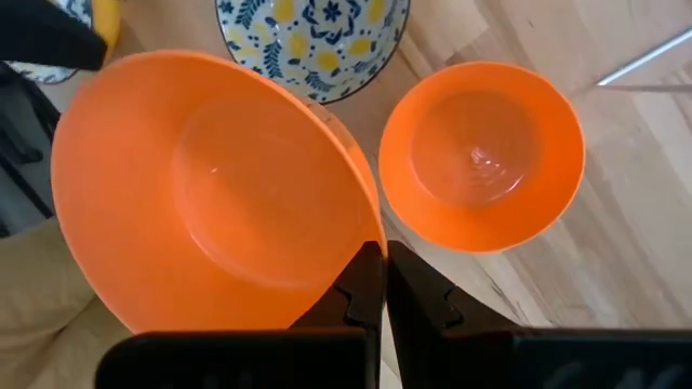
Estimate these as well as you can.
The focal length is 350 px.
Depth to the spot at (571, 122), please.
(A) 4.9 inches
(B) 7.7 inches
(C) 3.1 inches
B

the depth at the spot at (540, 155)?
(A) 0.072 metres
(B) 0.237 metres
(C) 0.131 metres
B

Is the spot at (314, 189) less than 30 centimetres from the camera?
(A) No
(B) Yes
B

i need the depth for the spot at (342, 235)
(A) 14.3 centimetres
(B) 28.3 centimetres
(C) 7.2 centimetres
A

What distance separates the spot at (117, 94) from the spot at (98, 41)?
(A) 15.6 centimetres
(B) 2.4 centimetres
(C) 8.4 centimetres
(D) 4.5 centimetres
C

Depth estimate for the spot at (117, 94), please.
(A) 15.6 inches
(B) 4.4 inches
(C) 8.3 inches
B

